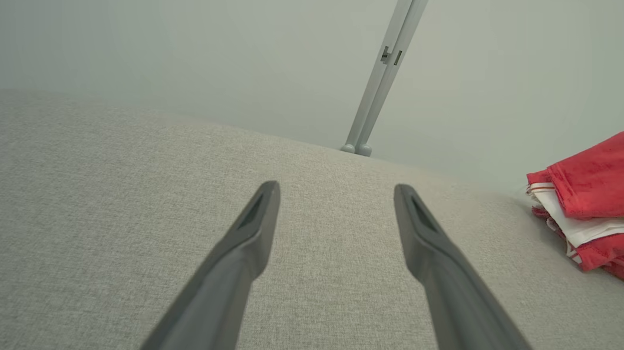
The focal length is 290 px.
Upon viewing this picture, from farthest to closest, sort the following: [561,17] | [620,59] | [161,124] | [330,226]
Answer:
1. [620,59]
2. [561,17]
3. [161,124]
4. [330,226]

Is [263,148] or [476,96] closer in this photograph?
[263,148]

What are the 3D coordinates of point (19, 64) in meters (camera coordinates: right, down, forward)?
(-0.593, -0.225, 0.583)

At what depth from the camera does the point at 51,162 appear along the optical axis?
9.93 inches

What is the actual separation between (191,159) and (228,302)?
269mm

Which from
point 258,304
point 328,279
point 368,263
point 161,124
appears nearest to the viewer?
point 258,304

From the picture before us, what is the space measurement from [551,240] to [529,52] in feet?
1.79

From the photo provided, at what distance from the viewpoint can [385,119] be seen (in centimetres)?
74.3

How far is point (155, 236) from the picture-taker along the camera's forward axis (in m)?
0.22

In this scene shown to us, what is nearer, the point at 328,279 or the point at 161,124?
the point at 328,279

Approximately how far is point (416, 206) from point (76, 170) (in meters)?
0.28

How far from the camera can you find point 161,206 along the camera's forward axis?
24.1cm

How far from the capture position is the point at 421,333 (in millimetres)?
204

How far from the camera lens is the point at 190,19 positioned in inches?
22.50

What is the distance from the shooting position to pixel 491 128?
2.574 ft

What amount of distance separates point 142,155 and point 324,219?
19.0cm

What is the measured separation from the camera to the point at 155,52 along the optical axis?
0.60 metres

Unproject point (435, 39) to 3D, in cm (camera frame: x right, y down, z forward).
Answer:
(28.4, -31.2, 64.2)

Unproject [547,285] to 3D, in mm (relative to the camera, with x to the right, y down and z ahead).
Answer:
(252, 118, 285)

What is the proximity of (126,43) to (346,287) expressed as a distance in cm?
64.1

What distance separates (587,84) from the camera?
0.73 meters

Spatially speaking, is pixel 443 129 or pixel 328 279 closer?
pixel 328 279

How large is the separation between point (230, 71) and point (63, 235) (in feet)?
1.67
